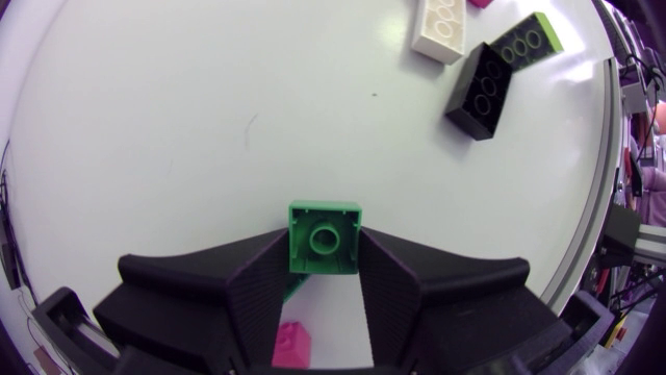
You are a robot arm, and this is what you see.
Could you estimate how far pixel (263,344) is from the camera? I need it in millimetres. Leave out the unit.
62
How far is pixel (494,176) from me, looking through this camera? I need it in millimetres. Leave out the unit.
140
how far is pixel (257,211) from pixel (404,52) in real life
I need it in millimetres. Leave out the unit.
142
